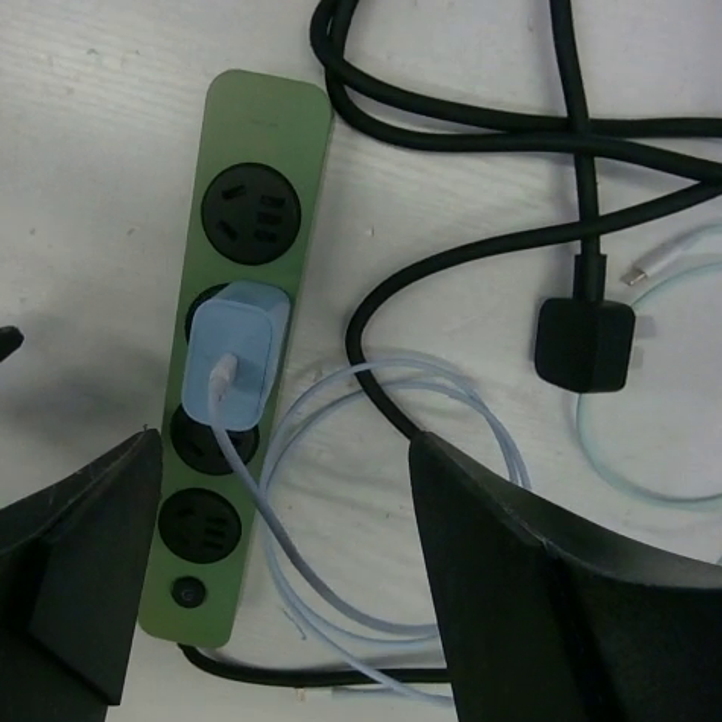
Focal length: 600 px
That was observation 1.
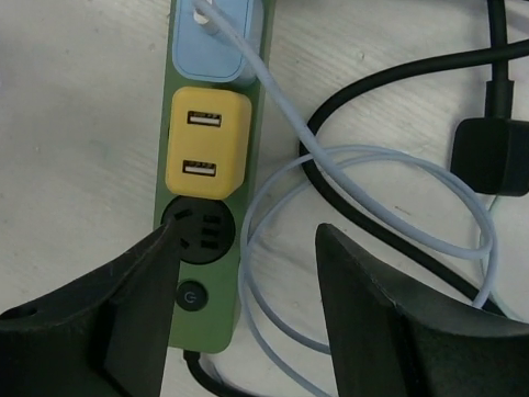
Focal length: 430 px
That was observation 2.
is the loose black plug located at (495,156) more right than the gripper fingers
Yes

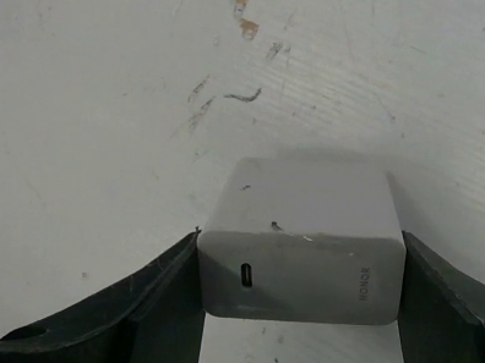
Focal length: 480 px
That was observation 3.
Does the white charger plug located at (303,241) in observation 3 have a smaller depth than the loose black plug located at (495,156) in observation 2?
Yes

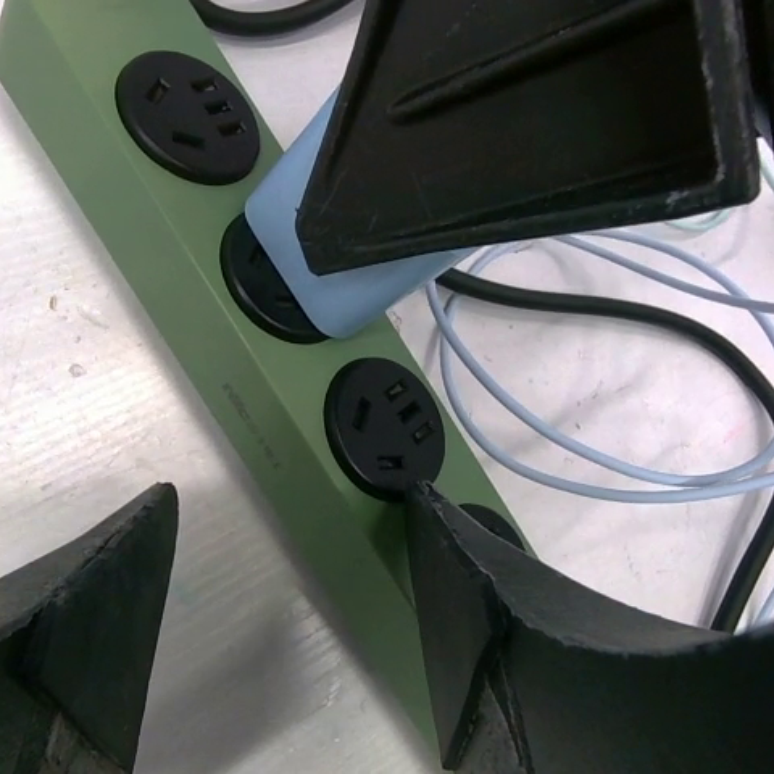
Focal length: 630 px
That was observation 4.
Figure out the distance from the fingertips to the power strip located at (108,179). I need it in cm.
9

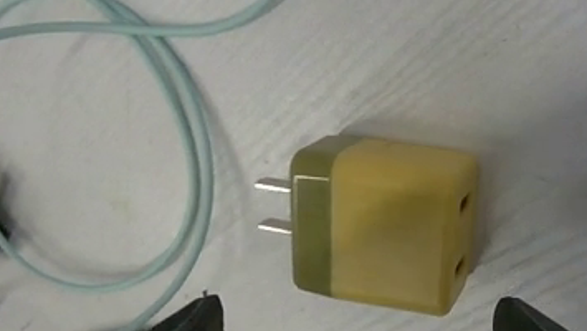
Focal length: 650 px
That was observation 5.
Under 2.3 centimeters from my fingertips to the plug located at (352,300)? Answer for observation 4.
No

